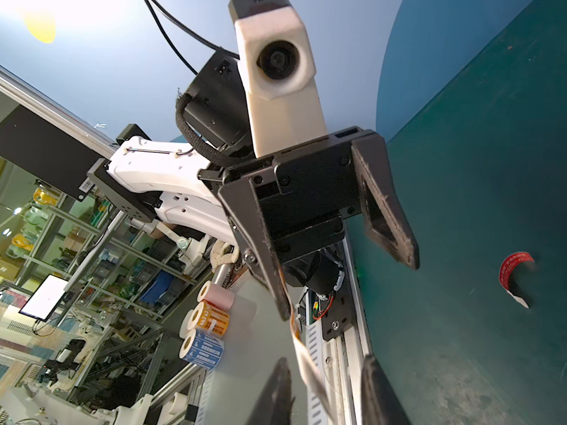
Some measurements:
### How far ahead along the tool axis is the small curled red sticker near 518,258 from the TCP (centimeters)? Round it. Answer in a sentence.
In the gripper's forward direction, the gap from the tips to the small curled red sticker near 518,258 measures 21 cm.

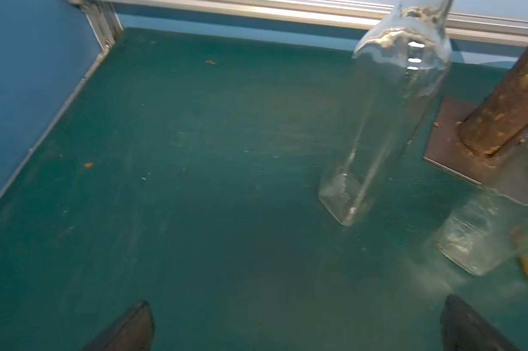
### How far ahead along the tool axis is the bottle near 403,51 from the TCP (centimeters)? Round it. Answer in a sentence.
In the gripper's forward direction, the gap from the tips to the bottle near 403,51 measures 11 cm.

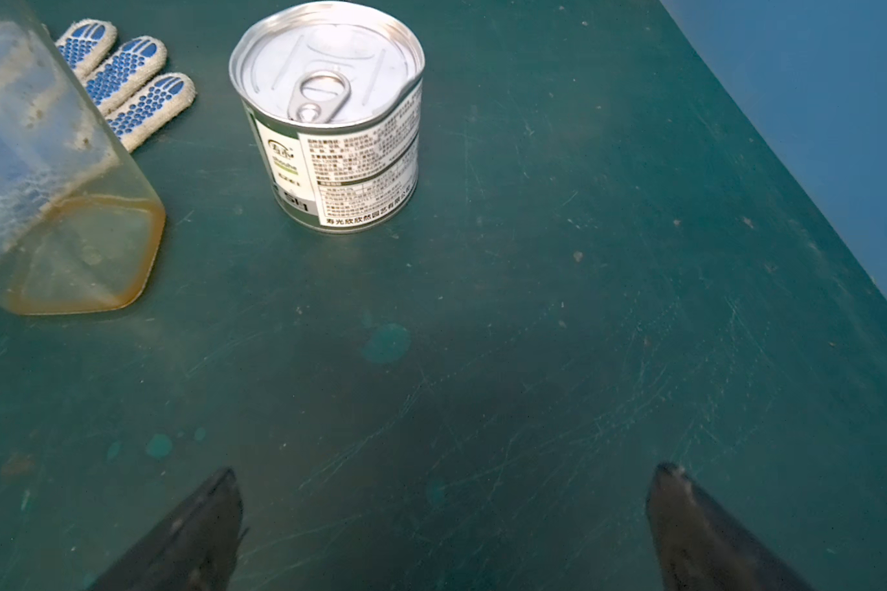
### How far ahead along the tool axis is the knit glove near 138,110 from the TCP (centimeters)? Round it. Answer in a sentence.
In the gripper's forward direction, the gap from the tips to the knit glove near 138,110 measures 18 cm.

